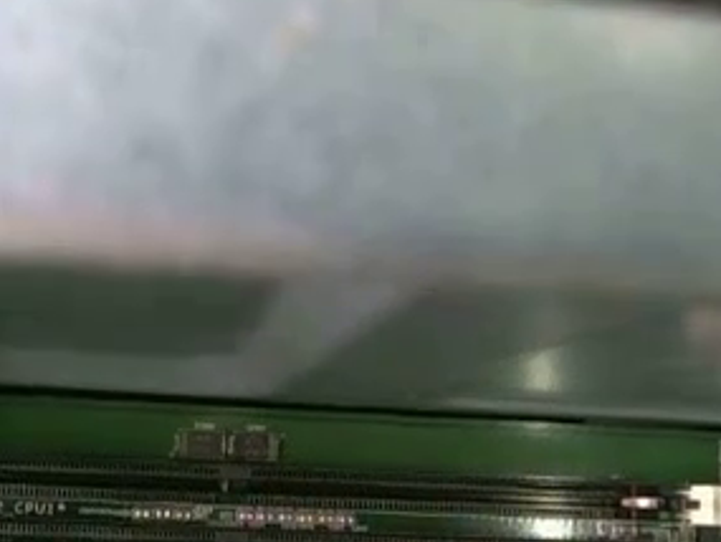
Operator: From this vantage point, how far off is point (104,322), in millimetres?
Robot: approx. 117 millimetres
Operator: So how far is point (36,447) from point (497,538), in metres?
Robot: approx. 0.080 metres
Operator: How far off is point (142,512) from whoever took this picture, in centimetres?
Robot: approx. 16.2 centimetres
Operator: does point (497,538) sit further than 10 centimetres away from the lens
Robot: yes
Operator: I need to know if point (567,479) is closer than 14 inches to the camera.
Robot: yes
